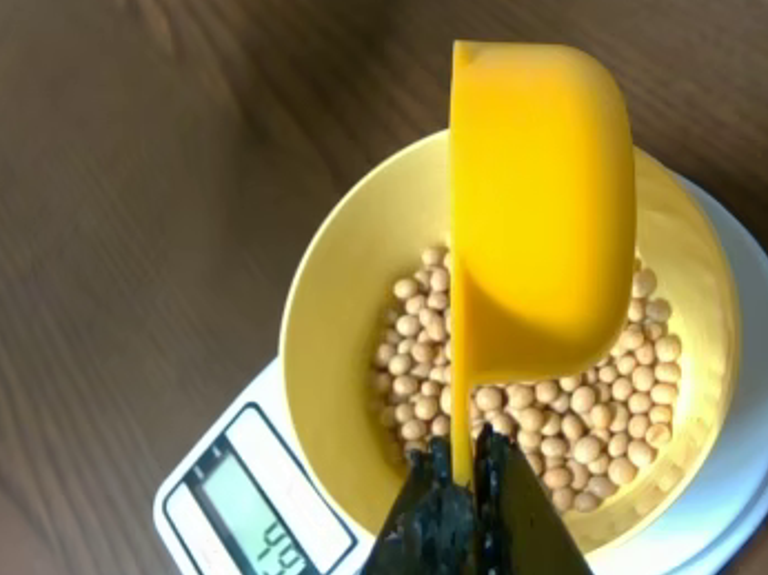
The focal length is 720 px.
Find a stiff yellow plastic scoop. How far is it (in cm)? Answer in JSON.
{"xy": [540, 140], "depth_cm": 10.1}
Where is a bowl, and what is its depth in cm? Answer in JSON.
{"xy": [389, 220], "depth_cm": 22.1}
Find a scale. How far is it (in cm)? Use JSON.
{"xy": [269, 551], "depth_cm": 24.8}
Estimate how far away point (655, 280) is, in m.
0.194
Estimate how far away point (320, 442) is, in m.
0.192
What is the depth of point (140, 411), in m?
0.308
